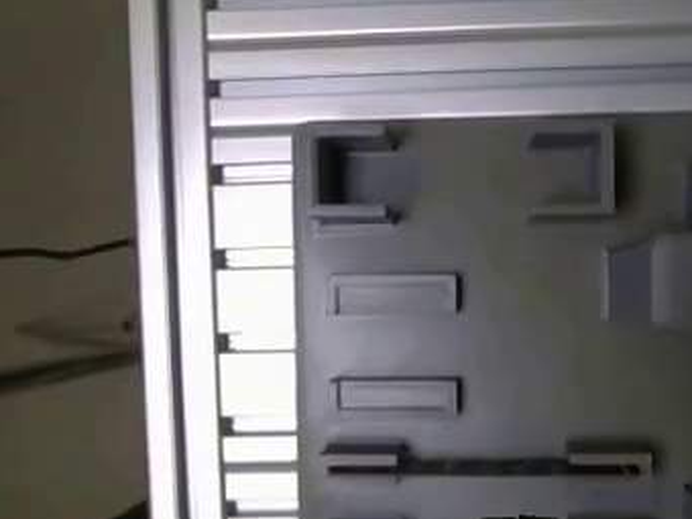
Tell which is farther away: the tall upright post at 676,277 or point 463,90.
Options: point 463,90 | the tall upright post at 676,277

point 463,90

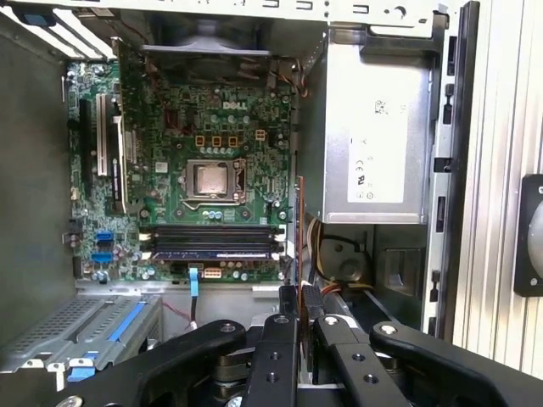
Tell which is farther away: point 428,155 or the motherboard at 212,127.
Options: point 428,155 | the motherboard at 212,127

the motherboard at 212,127

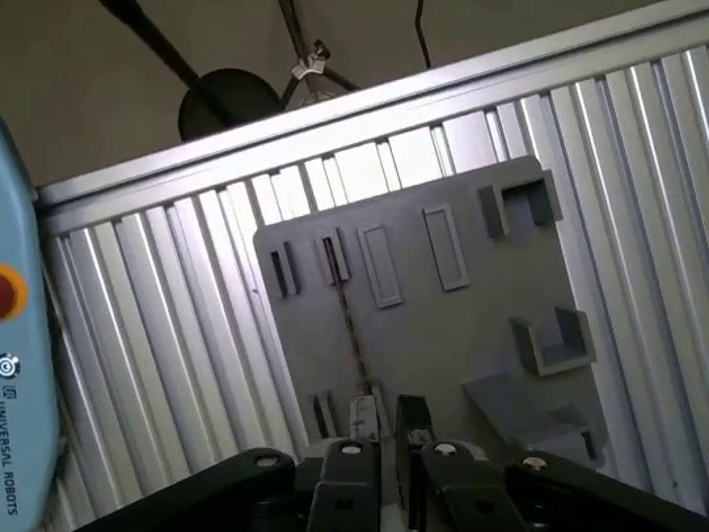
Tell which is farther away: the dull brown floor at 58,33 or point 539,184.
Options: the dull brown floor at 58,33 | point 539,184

the dull brown floor at 58,33

